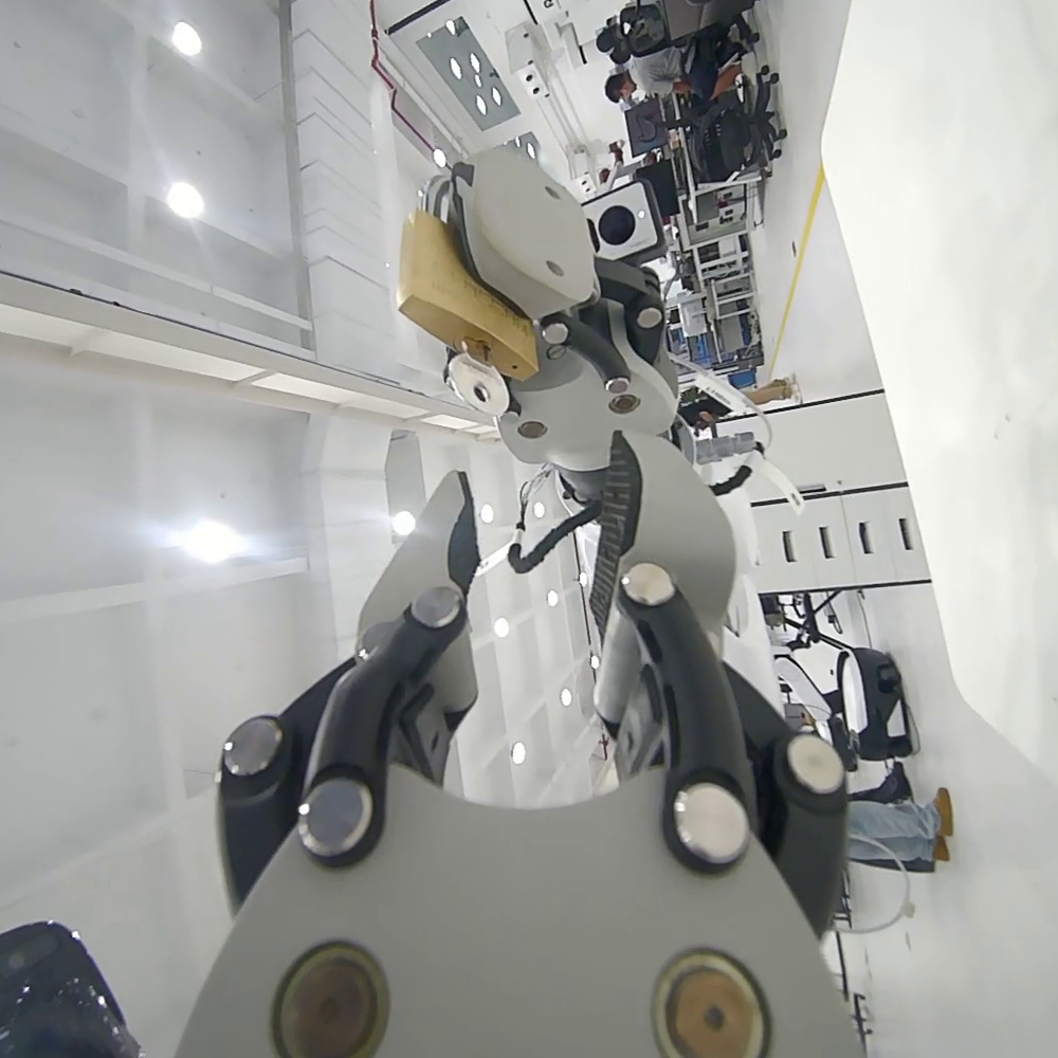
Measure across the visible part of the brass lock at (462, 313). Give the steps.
Actual span ≈ 6.9 cm
Endpoints: (401, 242), (518, 378)
Apparent span = √((518 - 401)² + (378 - 242)²) = 179 px
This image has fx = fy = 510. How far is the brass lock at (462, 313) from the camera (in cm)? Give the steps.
Distance from the camera = focal length · actual span / apparent span = 510 · 6.9 / 179 = 19.7 cm
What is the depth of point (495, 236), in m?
0.186
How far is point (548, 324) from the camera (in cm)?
21.8
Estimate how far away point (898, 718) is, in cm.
305.8
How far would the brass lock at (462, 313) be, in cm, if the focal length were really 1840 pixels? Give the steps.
Distance from the camera = focal length · actual span / apparent span = 1840 · 6.9 / 179 = 70.9 cm
